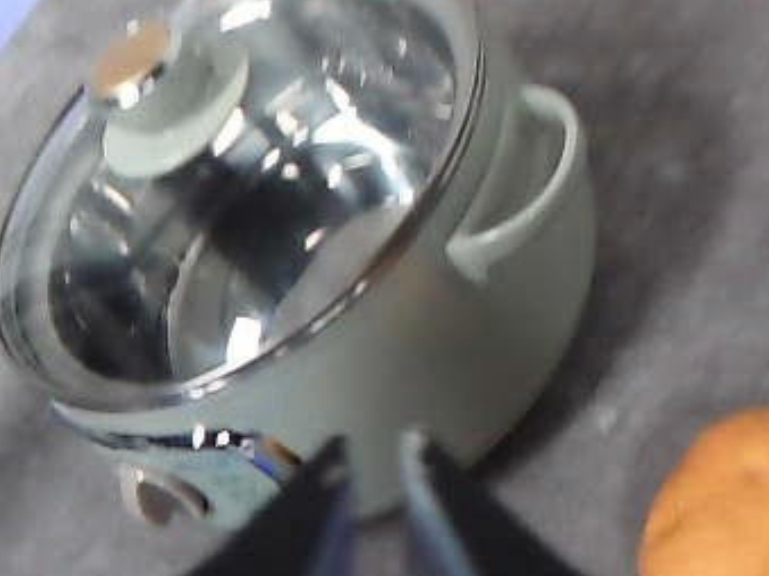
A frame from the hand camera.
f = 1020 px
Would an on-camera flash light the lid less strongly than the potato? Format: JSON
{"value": "yes"}
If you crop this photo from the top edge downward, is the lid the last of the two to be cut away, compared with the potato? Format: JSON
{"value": "no"}
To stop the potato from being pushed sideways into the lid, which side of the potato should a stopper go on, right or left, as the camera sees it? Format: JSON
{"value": "left"}
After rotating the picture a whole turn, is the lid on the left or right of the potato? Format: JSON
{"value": "left"}
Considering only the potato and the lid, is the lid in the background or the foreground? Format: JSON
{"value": "the background"}
